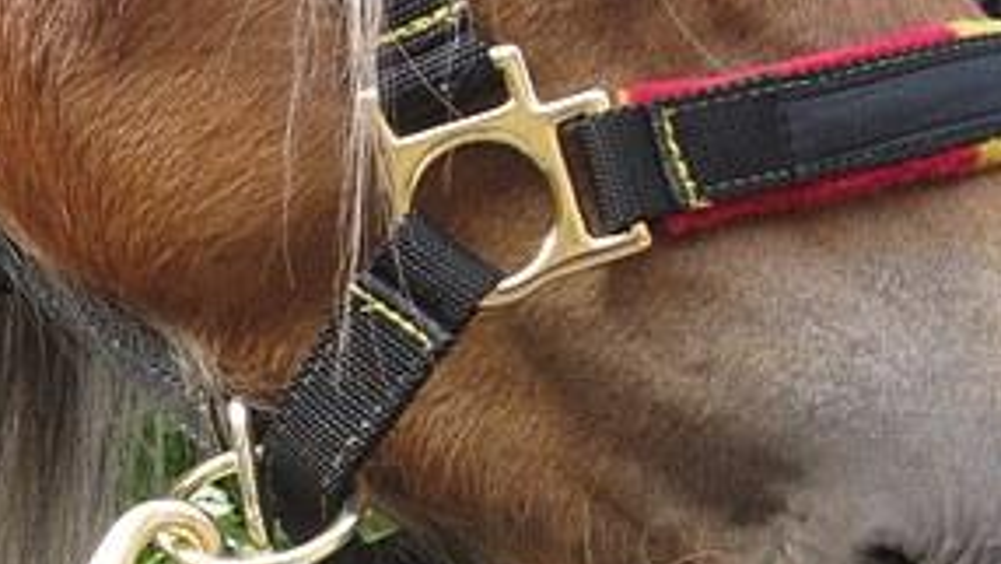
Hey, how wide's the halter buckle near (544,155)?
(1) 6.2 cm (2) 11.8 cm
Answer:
(1)
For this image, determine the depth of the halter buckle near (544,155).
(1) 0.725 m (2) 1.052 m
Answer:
(2)
